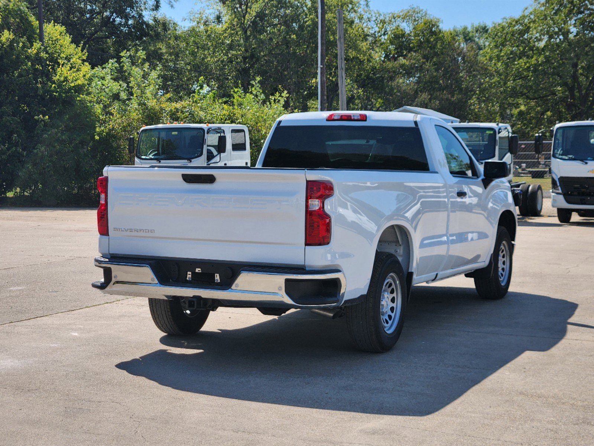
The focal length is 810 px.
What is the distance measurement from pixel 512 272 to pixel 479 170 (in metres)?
3.50

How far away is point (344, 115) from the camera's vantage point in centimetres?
805

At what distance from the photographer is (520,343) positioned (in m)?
7.23

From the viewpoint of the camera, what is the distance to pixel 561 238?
17.2m

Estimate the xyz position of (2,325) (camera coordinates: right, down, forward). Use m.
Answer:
(-2.94, 1.02, 8.03)

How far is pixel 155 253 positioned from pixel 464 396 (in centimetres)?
269

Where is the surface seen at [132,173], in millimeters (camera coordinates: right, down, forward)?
(-1347, -402, 6582)

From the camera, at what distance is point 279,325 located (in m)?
8.23

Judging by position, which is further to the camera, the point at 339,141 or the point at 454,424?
the point at 339,141

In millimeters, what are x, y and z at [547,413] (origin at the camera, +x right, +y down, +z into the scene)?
(1605, 1216, 5156)

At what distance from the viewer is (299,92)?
2325 inches

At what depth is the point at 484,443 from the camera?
457cm

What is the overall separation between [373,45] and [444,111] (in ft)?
33.1

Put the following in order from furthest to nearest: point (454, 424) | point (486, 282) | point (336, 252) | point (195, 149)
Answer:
point (195, 149) → point (486, 282) → point (336, 252) → point (454, 424)

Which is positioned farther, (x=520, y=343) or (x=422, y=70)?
(x=422, y=70)

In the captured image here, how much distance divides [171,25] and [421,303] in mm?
49805

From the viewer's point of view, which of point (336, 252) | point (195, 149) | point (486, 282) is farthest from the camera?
point (195, 149)

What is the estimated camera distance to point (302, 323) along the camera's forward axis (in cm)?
830

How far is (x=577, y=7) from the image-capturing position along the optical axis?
56438mm

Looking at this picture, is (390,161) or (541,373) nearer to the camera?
(541,373)

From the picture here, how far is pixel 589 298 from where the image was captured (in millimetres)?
9766

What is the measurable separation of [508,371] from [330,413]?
1787 mm

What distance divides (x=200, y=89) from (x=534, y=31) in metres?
33.8
